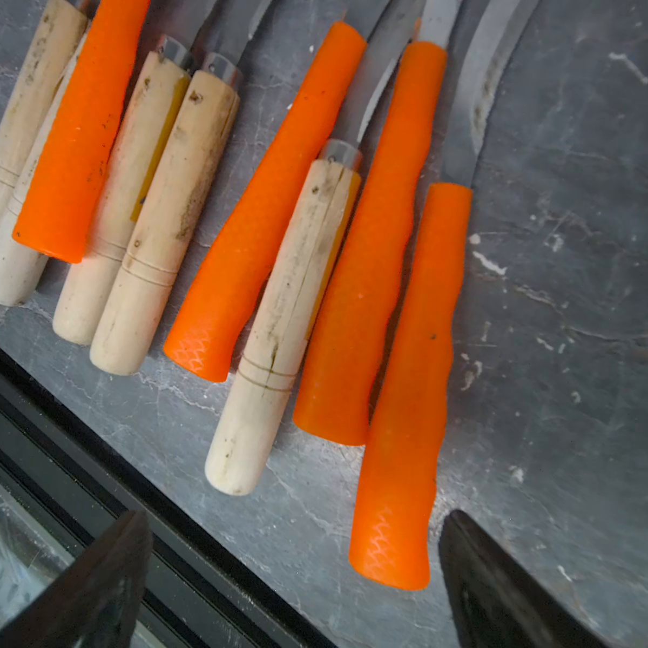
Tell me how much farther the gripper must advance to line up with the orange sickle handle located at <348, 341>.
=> Approx. 6.1 cm.
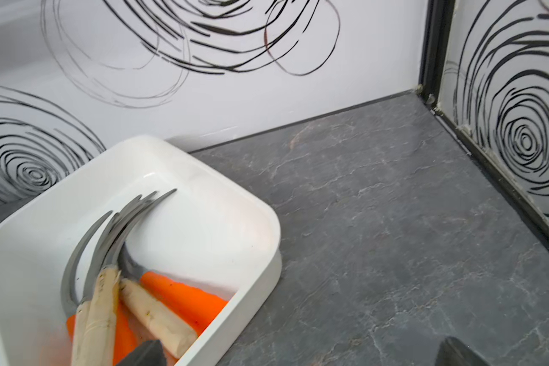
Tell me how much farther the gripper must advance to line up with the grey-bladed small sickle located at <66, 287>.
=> Approx. 21.3 cm.
